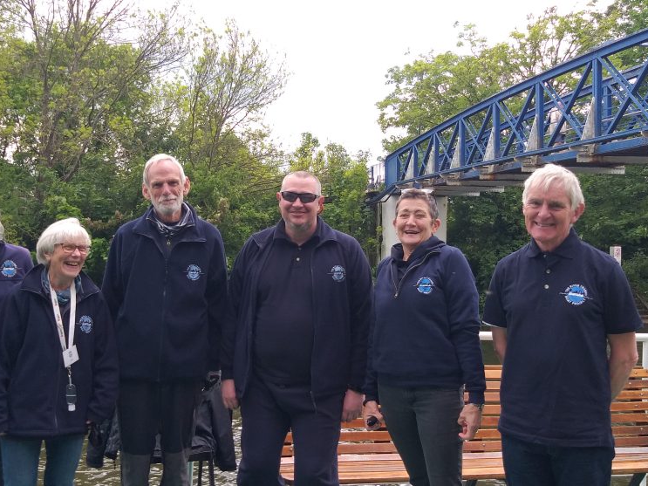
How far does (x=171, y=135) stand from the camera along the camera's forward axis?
2091 centimetres

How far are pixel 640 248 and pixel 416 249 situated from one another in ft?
90.2

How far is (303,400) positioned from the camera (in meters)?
2.95

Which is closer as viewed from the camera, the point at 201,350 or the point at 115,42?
the point at 201,350

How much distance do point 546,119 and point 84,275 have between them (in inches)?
781

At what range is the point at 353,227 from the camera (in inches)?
1080

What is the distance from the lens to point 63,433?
2.75 metres

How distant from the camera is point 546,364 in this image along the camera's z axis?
2511mm

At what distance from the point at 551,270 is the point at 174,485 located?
194cm

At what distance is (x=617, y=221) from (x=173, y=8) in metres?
18.2

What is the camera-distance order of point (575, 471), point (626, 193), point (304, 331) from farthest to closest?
point (626, 193)
point (304, 331)
point (575, 471)

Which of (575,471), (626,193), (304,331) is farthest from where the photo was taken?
(626,193)

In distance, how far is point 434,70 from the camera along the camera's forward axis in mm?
28517

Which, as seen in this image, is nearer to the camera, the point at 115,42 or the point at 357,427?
the point at 357,427

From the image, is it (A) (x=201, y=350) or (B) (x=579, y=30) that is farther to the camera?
(B) (x=579, y=30)

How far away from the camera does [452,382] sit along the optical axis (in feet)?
9.60

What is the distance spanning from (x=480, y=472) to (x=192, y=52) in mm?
18993

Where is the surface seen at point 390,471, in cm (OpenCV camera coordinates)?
(35, 123, 356)

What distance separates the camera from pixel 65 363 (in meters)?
2.78

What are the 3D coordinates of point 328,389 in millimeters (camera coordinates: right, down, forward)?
(18, 661, 2955)

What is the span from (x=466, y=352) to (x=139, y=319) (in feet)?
4.81

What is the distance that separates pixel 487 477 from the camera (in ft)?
11.5

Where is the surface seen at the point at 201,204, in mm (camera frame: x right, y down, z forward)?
(-3707, -1165, 19594)
